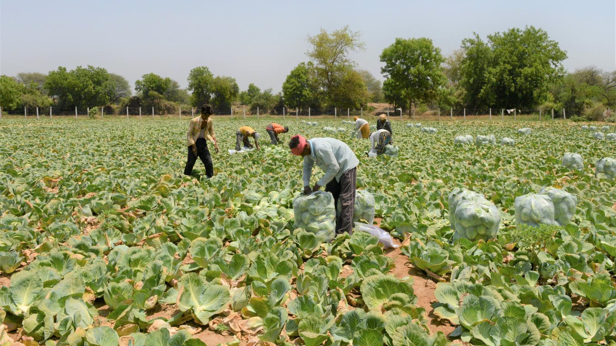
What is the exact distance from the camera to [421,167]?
9602 millimetres

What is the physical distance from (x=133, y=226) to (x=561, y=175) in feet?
27.0

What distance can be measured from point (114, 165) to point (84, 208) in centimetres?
424

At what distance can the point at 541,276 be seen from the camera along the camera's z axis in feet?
13.2

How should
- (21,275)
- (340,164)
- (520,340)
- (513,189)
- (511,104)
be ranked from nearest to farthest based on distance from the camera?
(520,340), (21,275), (340,164), (513,189), (511,104)

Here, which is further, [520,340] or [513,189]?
[513,189]

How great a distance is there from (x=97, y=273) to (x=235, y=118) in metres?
36.4

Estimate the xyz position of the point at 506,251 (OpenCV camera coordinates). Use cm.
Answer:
(208, 82, 455)

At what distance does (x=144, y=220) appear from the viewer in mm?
5391

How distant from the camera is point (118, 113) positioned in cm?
5509

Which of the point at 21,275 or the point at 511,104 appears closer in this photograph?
the point at 21,275

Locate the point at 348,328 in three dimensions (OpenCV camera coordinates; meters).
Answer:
(0.27, 1.05, 2.95)

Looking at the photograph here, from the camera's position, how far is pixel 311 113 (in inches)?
1965

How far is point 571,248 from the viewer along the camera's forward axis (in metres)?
4.18

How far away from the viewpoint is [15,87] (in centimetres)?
5566

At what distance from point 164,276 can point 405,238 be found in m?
2.89

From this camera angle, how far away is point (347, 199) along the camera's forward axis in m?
5.13

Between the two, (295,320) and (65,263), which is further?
(65,263)

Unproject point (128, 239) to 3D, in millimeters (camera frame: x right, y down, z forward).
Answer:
(-1994, 736, 4824)

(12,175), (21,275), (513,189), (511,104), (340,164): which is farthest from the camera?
(511,104)

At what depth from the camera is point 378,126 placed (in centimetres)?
1353

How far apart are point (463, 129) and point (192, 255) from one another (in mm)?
21854

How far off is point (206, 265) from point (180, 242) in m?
0.76
